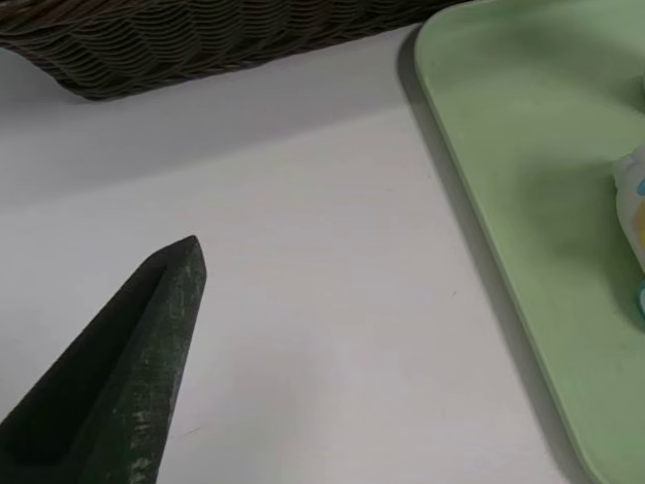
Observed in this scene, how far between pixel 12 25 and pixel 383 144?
16.6 cm

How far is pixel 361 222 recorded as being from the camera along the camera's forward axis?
12.57 inches

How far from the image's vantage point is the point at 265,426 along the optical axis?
27.9 centimetres

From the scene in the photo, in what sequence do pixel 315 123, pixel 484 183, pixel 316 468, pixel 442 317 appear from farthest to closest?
pixel 315 123, pixel 484 183, pixel 442 317, pixel 316 468

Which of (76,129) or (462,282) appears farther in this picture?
(76,129)

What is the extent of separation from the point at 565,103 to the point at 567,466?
0.185m

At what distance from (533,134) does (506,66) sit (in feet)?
0.145

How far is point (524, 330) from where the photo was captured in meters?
0.286

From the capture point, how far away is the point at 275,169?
0.334 metres

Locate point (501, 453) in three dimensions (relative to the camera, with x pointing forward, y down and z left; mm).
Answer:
(268, 89, -75)

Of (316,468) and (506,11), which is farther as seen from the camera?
(506,11)

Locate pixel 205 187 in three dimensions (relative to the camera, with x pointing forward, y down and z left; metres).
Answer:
(0.332, -0.026, 0.055)

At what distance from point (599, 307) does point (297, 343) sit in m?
0.137

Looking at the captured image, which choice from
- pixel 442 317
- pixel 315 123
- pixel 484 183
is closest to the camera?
pixel 442 317

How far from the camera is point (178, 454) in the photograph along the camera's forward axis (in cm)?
27.7

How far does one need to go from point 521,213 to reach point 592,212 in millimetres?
35

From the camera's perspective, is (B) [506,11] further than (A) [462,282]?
Yes

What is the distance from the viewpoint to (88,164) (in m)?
0.341

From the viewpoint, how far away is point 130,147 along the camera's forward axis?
345 mm

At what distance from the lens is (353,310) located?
30.0 centimetres

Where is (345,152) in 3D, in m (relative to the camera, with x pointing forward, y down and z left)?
(0.337, -0.044, -0.012)

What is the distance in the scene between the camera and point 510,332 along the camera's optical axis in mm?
290

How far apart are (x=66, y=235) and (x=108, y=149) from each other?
49 mm
